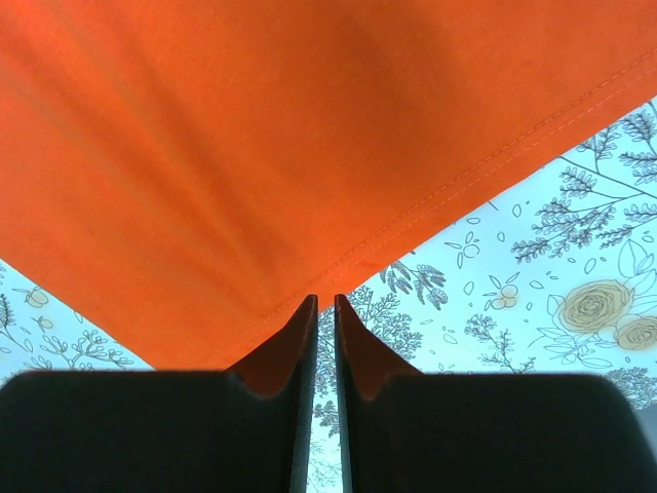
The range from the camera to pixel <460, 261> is 209mm.
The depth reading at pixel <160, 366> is 257mm.
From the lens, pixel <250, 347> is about 94mm away.
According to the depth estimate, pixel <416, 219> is 195mm from the camera.
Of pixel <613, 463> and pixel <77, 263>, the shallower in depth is pixel <613, 463>.
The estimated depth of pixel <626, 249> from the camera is 204mm.
